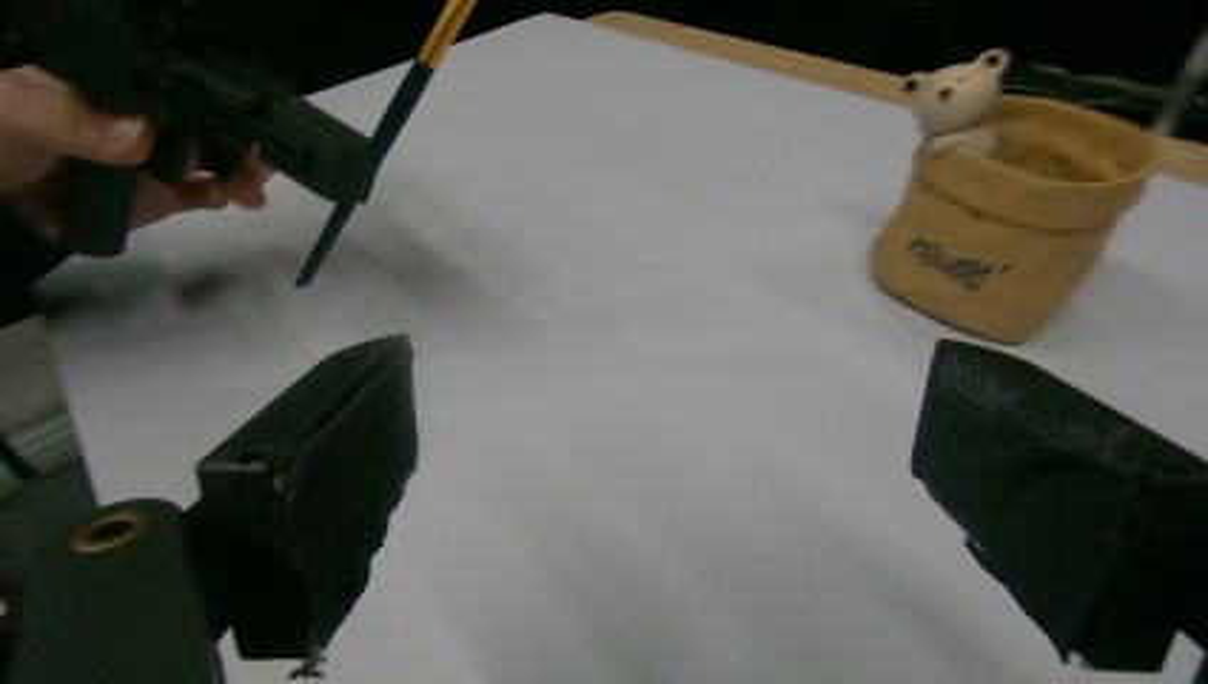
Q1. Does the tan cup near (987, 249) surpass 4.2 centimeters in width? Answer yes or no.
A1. yes

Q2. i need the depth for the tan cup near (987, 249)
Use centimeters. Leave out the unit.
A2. 23.7

